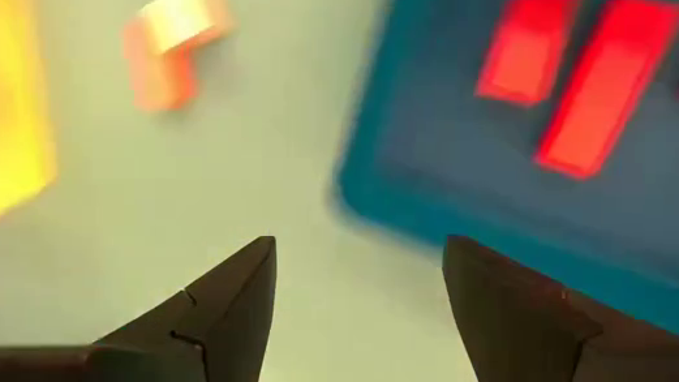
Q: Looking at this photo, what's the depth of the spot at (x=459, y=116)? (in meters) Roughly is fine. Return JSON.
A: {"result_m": 0.27}
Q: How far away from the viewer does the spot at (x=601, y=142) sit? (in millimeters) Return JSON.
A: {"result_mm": 229}
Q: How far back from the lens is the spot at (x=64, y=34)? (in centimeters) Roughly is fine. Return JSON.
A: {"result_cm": 33}
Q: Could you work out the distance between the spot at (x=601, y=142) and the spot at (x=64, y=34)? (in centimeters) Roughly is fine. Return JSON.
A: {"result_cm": 39}
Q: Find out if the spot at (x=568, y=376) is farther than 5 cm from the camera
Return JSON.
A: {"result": true}
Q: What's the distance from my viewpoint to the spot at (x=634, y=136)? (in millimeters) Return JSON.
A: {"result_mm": 241}
